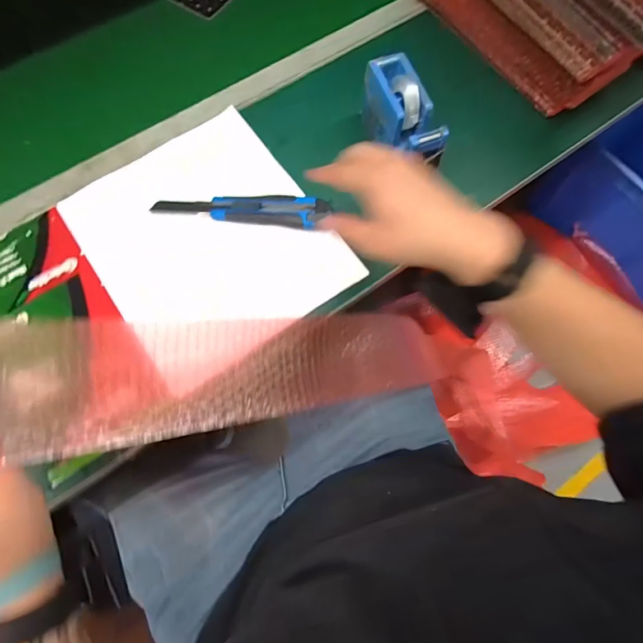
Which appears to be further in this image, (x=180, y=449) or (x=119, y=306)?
(x=180, y=449)

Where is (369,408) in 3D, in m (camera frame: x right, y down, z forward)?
(0.064, 0.116, 0.518)

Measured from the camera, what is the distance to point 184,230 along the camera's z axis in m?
0.458

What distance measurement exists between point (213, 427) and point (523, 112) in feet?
1.867

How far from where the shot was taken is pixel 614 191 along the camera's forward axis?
1.041m

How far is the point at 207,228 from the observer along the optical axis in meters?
0.457

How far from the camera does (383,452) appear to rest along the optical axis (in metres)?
0.479

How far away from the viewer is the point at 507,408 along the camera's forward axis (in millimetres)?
984

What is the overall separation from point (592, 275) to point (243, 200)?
1126 mm

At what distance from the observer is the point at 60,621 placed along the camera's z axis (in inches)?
10.91

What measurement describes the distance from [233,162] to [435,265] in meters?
0.314

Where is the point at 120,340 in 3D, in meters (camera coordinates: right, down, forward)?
(-0.220, 0.021, 0.424)

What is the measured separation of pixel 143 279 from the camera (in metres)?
0.447

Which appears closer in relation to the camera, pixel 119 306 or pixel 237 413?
pixel 237 413

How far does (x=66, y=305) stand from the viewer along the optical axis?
17.14 inches

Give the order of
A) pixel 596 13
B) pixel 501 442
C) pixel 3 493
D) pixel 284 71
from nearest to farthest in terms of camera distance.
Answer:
pixel 3 493 → pixel 596 13 → pixel 284 71 → pixel 501 442

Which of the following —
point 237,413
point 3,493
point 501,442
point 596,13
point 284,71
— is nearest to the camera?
point 3,493

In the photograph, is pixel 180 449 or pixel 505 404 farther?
pixel 505 404

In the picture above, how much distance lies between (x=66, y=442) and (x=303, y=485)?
276 millimetres

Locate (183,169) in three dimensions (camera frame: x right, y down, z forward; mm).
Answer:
(-173, -189, 485)

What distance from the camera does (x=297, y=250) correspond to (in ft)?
1.499

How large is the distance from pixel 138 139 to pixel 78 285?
0.679ft

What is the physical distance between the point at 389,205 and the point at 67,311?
36.9 centimetres
